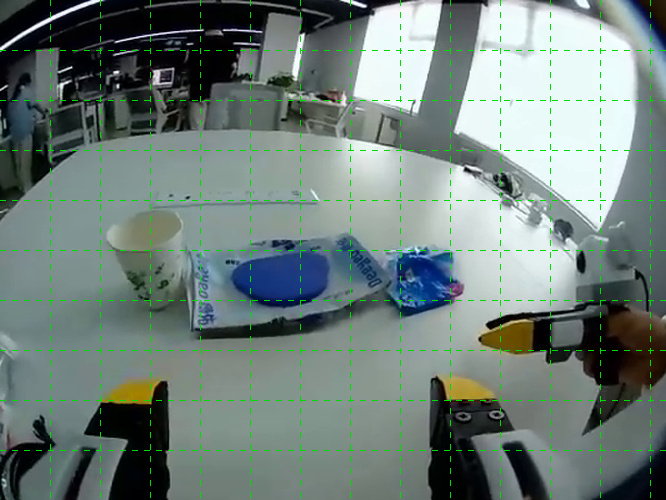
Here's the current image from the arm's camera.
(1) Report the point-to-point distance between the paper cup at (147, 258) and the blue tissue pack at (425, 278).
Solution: 32.6 cm
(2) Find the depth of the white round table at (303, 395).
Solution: 19.8 cm
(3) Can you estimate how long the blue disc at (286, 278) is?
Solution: 10.2 cm
